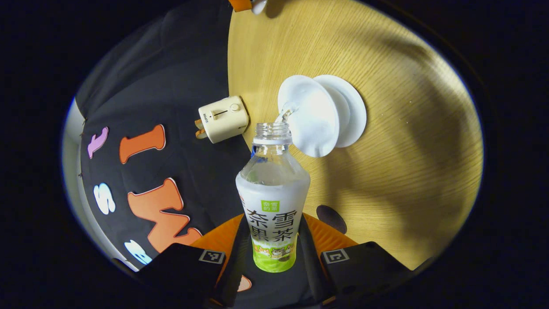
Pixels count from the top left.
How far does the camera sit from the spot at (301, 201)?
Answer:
It's roughly 0.100 metres from the lens.
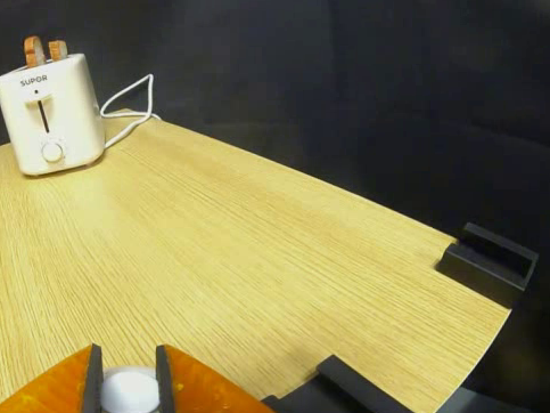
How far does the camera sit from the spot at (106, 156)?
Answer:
It's roughly 0.510 metres from the lens.
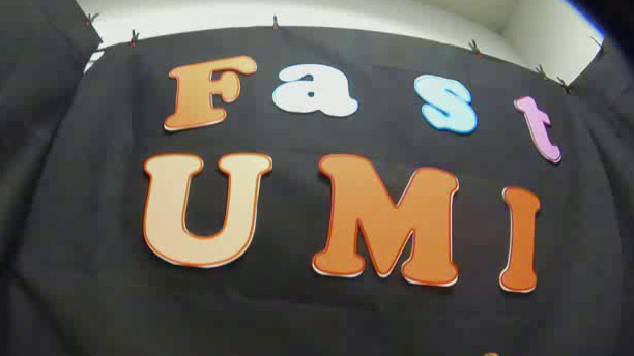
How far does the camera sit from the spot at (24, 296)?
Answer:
It's roughly 0.534 metres from the lens.
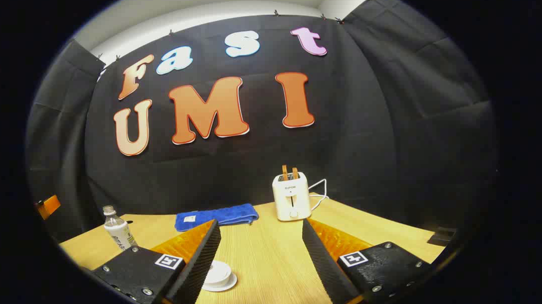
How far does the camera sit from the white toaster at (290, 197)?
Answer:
It's roughly 0.540 metres from the lens.
